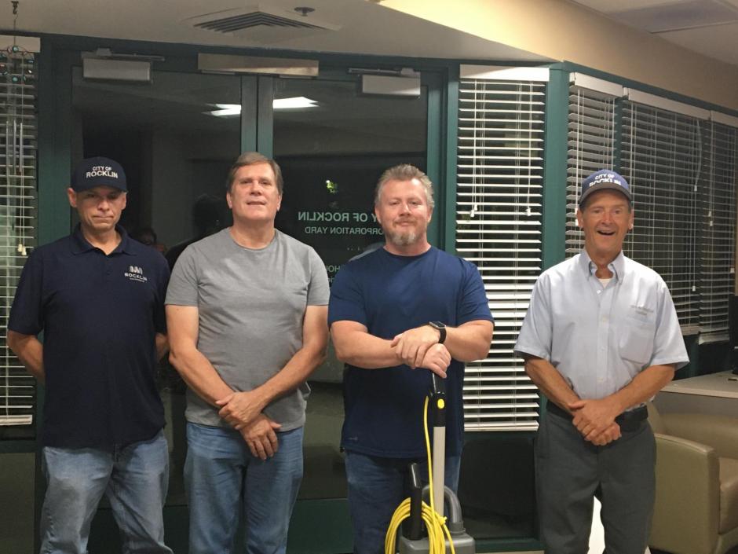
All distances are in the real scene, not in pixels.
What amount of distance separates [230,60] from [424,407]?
2072 mm

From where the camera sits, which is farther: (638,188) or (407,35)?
(638,188)

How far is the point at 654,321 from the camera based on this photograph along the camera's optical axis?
3.05 meters

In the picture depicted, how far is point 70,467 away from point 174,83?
189 centimetres

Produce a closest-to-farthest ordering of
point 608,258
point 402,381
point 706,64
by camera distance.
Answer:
point 402,381 → point 608,258 → point 706,64

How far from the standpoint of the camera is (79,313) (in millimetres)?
2809

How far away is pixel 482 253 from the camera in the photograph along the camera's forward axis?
412 centimetres

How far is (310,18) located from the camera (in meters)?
3.36

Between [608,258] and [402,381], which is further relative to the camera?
[608,258]

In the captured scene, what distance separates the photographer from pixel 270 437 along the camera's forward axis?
2.87 m

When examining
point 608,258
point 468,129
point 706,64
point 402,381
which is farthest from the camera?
point 706,64

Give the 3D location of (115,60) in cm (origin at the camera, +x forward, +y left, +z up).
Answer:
(375, 114, 97)

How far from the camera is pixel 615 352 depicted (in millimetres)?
3021

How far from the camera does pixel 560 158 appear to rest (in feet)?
13.5

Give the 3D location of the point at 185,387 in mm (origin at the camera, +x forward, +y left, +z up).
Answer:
(3893, 851, -514)

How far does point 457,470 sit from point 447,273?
0.63 m

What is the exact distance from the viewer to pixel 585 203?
310 cm

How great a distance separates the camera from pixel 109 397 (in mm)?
2820

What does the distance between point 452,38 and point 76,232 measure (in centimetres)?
179

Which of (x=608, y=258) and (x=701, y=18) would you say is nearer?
(x=608, y=258)

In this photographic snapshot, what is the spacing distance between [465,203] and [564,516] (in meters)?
1.62

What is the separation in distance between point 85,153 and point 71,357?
133cm

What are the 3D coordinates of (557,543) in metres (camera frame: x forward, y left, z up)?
(3.07, -0.69, -0.98)
